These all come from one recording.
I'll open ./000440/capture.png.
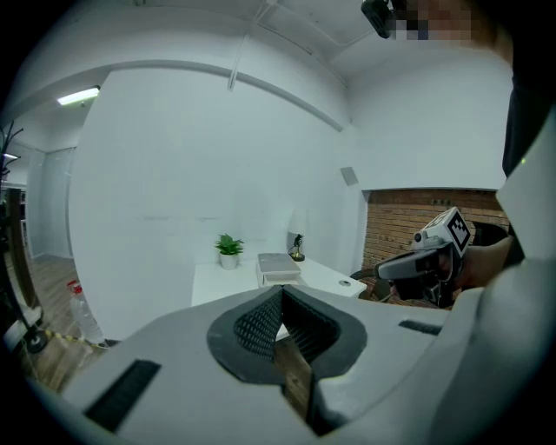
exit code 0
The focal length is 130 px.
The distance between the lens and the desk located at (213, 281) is 0.58 meters.
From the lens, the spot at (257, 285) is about 0.59 meters away.
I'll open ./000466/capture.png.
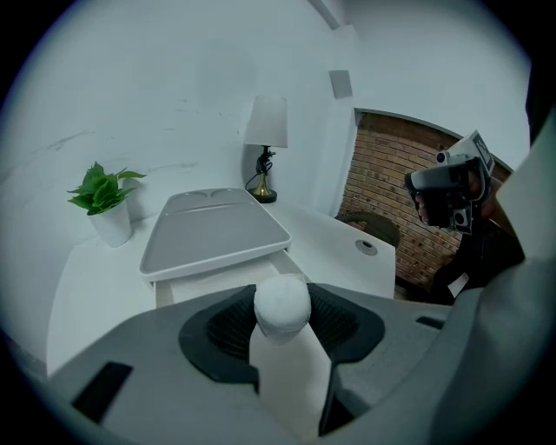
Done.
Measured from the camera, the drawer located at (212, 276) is 0.18 meters away.
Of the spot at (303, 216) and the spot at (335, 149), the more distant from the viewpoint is the spot at (335, 149).
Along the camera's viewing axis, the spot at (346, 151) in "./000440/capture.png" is 1.28 meters out.
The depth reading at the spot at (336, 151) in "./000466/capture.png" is 0.93 meters.
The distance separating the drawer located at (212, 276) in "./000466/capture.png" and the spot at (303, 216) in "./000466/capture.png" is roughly 0.34 meters.
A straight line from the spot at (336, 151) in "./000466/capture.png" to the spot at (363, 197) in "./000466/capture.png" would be 0.49 meters long.
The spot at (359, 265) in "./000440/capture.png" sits 1.40 meters from the camera.
